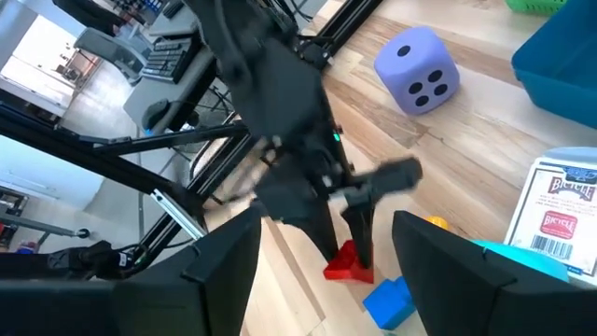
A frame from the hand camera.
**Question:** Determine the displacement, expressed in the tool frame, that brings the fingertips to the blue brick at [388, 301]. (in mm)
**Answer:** 80 millimetres right, 176 millimetres down and 142 millimetres forward

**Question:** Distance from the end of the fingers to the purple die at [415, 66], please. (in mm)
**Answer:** About 308 millimetres

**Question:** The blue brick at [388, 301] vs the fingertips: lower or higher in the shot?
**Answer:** Lower

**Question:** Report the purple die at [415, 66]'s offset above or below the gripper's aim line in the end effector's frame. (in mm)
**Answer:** 44 millimetres up

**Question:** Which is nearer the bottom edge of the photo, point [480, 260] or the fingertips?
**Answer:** Point [480, 260]

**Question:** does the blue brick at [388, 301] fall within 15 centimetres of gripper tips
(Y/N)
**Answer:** N

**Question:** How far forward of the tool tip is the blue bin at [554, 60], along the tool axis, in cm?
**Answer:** About 24.0 centimetres

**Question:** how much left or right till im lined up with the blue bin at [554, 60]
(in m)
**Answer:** 0.258 metres right

